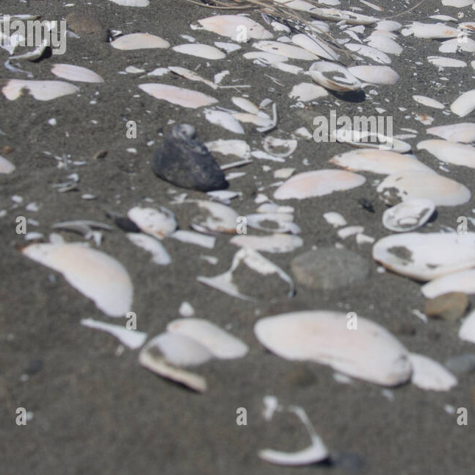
<question>What's the depth to the seashell near (337, 345) (inches)?</question>
<answer>14.9 in</answer>
<question>Checking: how far is the small rock near (329, 268) from the seashell near (337, 345) (inches)?</question>
<answer>2.1 in</answer>
<question>Give me the range from the camera to the point at (73, 429). Report lengths in inches.</question>
<answer>13.3 in</answer>
<question>Order the point at (213, 189) and the point at (79, 329) by distance to the camera: which is closest?</question>
<answer>the point at (79, 329)</answer>
<question>Distance of the small rock near (329, 268) from the lens (inches)?</question>
<answer>16.7 in</answer>
<question>Where along the depth axis is the point at (261, 249), counting from the camera (inches)?</question>
<answer>17.0 in</answer>
